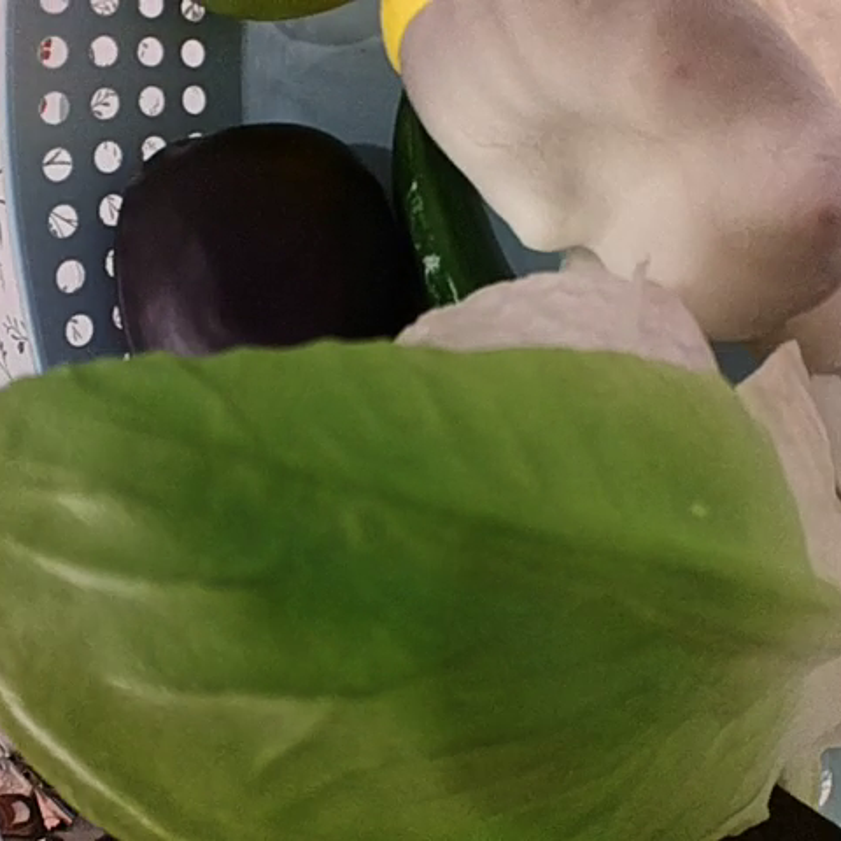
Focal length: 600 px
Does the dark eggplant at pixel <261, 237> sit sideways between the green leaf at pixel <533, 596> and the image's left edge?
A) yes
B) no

A) yes

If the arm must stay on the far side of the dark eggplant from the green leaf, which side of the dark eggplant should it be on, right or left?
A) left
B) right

A) left

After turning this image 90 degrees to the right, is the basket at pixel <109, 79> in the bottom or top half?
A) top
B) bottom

A) top

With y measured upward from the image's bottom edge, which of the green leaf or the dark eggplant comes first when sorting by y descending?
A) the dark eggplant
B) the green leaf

A) the dark eggplant

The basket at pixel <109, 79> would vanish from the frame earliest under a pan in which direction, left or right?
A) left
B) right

B) right

